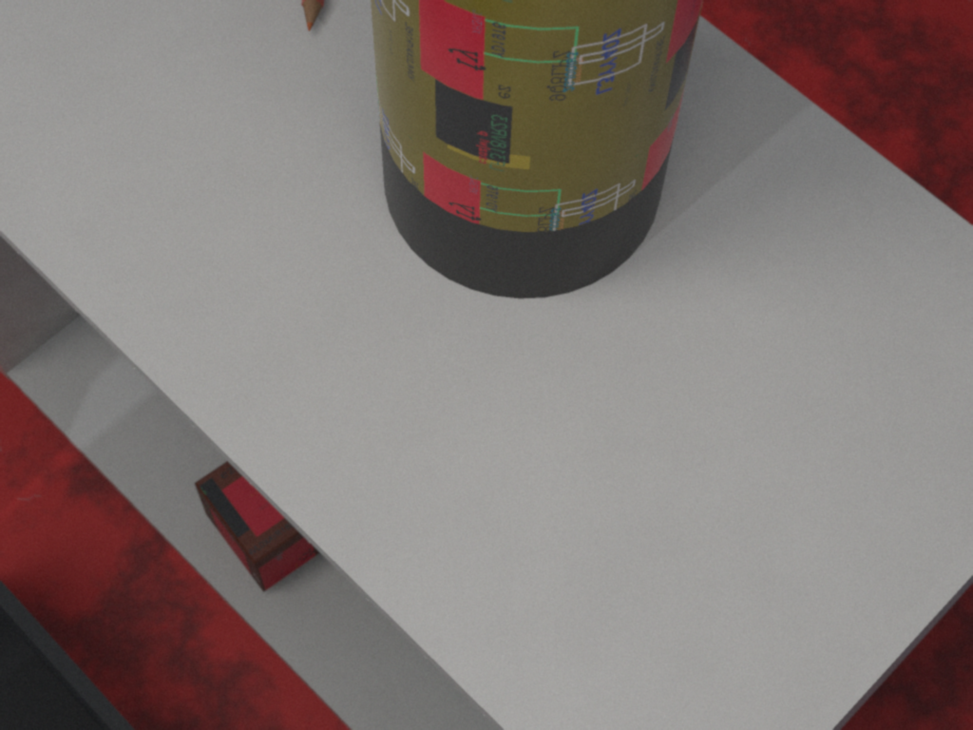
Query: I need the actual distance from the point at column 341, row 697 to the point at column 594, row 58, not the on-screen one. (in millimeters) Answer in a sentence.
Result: The estimated distance from the point at column 594, row 58 to the point at column 341, row 697 is 362 millimetres.
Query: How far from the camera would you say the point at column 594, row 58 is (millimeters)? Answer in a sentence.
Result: The point at column 594, row 58 has a depth from the camera of 400 millimetres.
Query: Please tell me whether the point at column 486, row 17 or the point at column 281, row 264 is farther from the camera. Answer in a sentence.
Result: Measured from the camera, the farther of the point at column 486, row 17 and the point at column 281, row 264 is the point at column 281, row 264.
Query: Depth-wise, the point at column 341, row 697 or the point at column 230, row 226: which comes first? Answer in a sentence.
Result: Weighing the point at column 341, row 697 against the point at column 230, row 226 for camera distance, the nearer is the point at column 230, row 226.
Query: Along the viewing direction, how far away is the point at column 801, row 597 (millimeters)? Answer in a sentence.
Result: The z-distance from the camera to the point at column 801, row 597 is 466 millimetres.
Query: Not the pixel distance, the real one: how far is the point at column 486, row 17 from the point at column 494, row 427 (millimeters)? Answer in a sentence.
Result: The Euclidean distance from the point at column 486, row 17 to the point at column 494, row 427 measures 141 millimetres.
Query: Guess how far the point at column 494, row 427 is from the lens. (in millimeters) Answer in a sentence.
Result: The point at column 494, row 427 appears at a camera distance of 487 millimetres.
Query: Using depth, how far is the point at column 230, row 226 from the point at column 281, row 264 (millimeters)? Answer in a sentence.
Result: The distance from the point at column 230, row 226 to the point at column 281, row 264 is 21 millimetres.
